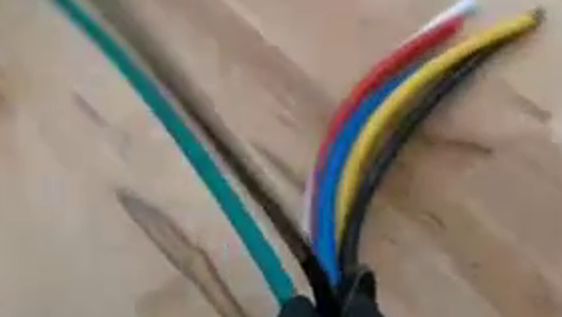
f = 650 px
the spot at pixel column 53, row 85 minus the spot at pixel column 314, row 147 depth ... 4.5 centimetres
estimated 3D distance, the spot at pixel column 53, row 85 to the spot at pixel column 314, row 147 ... 11.2 centimetres
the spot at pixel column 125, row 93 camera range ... 24.3 centimetres
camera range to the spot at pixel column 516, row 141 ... 19.4 centimetres
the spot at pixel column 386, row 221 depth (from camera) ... 18.4 centimetres
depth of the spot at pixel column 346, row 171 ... 19.3 centimetres
